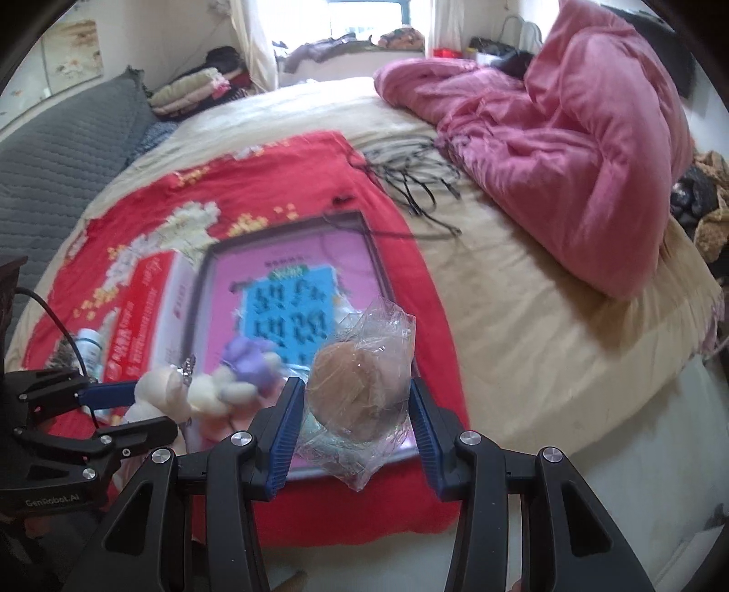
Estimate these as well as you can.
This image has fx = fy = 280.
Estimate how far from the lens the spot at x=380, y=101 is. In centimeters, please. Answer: 87cm
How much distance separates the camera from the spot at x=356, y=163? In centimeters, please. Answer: 53cm
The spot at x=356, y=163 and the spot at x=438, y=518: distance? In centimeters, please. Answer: 60cm
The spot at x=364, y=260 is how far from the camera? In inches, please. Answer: 14in
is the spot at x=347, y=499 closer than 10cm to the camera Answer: no
